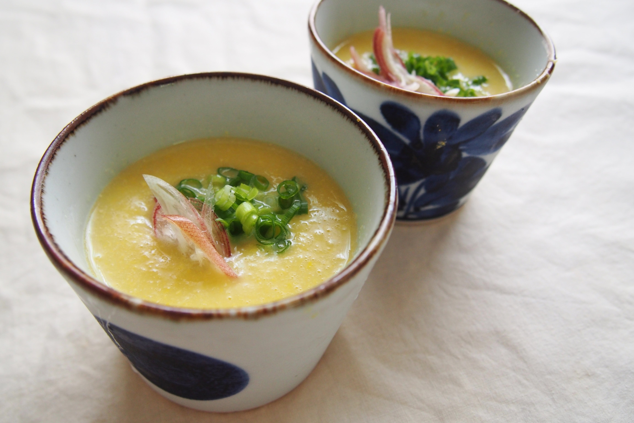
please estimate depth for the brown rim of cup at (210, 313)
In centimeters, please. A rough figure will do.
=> The brown rim of cup at (210, 313) sits about 15 centimeters away.
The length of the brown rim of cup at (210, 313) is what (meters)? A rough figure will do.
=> My estimate is 0.08 meters.
